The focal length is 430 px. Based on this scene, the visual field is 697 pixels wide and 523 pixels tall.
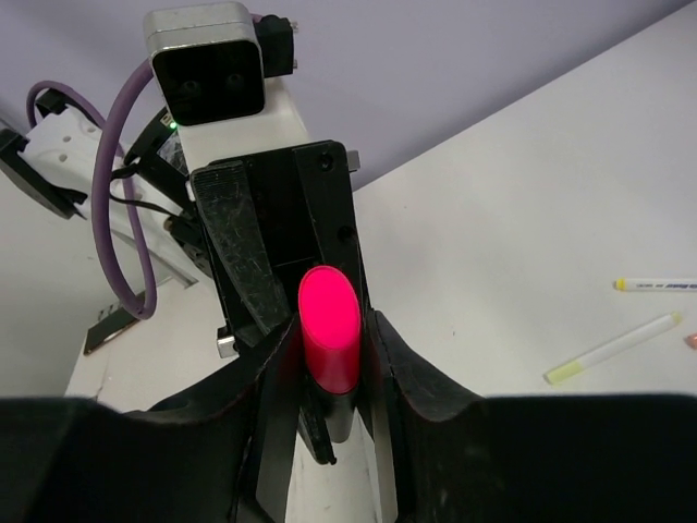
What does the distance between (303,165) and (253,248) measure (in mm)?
42

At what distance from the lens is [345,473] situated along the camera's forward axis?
1.443 feet

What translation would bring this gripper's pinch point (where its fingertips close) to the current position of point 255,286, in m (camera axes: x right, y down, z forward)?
(-0.031, -0.011, 0.017)

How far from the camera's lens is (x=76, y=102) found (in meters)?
0.396

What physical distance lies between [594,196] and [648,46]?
0.909ft

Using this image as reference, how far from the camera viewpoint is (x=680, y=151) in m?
0.467

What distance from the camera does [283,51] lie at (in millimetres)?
181

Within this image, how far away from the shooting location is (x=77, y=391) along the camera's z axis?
787 mm

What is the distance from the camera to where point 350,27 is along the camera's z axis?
586 millimetres

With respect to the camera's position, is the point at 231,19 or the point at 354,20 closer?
the point at 231,19

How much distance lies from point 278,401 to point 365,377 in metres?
0.046

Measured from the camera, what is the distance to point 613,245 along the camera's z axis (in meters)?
0.442

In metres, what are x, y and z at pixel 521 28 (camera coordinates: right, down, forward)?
(0.245, -0.338, 0.611)

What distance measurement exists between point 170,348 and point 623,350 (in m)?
0.646

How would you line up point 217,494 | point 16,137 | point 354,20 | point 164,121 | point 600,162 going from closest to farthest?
1. point 217,494
2. point 164,121
3. point 16,137
4. point 600,162
5. point 354,20

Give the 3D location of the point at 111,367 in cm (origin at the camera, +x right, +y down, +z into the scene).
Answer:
(-43.5, 18.7, 77.6)

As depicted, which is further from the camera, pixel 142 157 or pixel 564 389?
pixel 564 389

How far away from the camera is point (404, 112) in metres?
0.681

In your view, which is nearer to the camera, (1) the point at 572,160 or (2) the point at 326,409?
(2) the point at 326,409

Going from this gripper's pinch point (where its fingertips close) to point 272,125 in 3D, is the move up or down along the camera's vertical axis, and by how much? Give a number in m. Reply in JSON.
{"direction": "up", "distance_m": 0.082}

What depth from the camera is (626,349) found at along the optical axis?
37.9cm

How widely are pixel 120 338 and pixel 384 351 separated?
861 mm

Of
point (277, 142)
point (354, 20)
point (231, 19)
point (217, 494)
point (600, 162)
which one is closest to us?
point (217, 494)

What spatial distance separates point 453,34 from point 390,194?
243 millimetres

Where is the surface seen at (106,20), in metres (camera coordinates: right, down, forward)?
(-0.304, -0.304, 0.530)

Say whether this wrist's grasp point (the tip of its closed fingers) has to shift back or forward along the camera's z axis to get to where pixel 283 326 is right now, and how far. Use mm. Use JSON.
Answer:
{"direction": "back", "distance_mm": 22}

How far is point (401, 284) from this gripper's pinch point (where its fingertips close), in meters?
0.413
